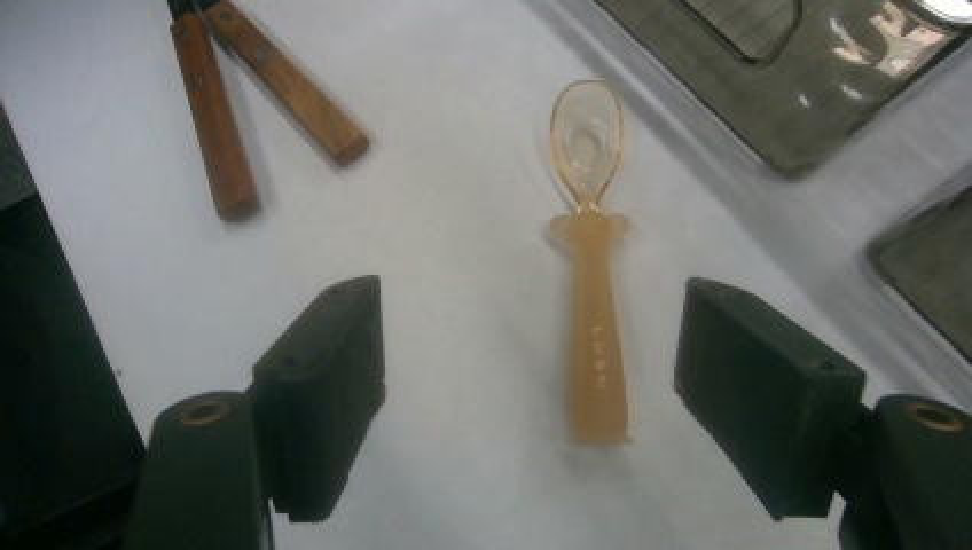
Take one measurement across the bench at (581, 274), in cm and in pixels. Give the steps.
True span ≈ 29.5 cm
Edges: (76, 274), (872, 274)
Apparent span = 872 − 76 = 796 px
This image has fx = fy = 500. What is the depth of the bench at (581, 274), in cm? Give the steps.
Distance from the camera = focal length × true span / apparent span = 500 × 29.5 / 796 = 18.5 cm
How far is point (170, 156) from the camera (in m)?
0.206
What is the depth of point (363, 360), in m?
0.087
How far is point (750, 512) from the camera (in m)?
0.154
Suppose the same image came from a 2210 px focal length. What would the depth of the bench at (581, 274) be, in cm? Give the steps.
Distance from the camera = focal length × true span / apparent span = 2210 × 29.5 / 796 = 81.9 cm
